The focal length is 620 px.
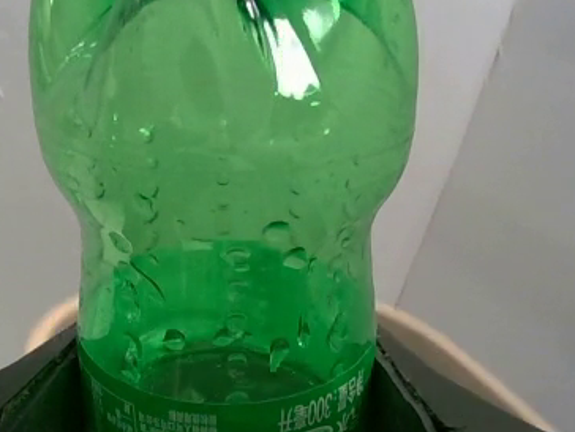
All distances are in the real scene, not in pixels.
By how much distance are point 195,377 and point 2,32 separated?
0.437 m

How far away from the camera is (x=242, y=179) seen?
0.322 feet

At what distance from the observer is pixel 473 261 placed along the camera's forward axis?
1.881 ft

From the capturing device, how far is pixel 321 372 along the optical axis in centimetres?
10.6

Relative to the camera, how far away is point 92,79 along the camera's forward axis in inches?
3.84

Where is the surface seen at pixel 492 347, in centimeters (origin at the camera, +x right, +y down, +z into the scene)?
(17.5, 11.3, 53.0)

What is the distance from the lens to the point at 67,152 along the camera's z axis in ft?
0.332

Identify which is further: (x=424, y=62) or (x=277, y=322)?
(x=424, y=62)

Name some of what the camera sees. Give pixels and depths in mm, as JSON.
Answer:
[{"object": "green bottle", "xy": [226, 190], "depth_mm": 99}]

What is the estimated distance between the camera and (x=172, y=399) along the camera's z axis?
0.329 ft

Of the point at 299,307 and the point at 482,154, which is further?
the point at 482,154

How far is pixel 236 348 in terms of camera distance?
0.336 ft

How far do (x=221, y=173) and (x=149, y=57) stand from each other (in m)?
0.020

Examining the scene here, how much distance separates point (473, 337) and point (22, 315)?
1.317 ft

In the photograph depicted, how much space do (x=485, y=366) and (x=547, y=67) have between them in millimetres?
257

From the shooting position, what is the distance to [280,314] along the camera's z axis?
104 millimetres

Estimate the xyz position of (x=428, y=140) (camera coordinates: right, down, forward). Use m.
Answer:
(0.136, -0.072, 0.613)
